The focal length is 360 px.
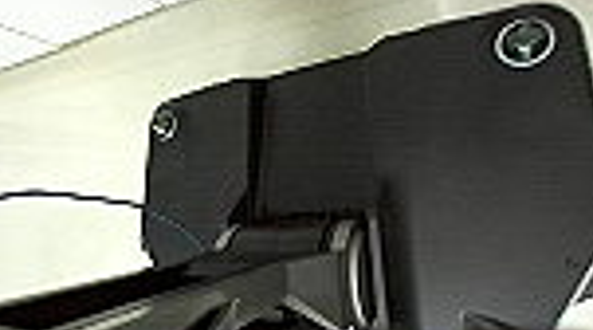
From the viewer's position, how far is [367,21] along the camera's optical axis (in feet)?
2.487

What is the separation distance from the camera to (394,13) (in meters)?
0.735

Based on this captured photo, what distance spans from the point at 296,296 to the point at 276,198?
237mm

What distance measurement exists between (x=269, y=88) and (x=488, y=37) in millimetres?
327

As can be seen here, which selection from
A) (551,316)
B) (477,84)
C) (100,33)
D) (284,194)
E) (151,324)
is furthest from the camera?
(100,33)

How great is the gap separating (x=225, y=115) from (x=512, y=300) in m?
0.452

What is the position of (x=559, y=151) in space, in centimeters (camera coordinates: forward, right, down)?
(36.4, 26.9, -1.4)

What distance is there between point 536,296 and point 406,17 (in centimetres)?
57.1

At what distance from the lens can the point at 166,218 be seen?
584mm

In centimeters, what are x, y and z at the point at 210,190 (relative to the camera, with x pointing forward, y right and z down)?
(55.9, -13.6, 4.0)

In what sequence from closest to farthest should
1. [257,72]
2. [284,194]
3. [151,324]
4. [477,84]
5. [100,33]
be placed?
[151,324], [477,84], [284,194], [257,72], [100,33]

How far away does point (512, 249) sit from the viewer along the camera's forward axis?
1.211 ft

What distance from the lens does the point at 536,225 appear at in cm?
36.4

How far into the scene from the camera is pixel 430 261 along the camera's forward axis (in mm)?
393

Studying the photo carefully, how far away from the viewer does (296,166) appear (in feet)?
1.740

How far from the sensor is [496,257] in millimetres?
373

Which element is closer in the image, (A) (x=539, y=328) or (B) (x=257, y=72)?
(A) (x=539, y=328)

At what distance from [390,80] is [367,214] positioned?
0.562 feet

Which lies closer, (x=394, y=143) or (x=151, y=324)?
(x=151, y=324)

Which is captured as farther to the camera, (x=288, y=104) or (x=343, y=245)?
(x=288, y=104)

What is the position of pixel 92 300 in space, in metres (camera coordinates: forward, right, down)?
(0.251, -0.145, 0.097)

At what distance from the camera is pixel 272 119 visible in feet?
1.888

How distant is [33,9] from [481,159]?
43.27 inches
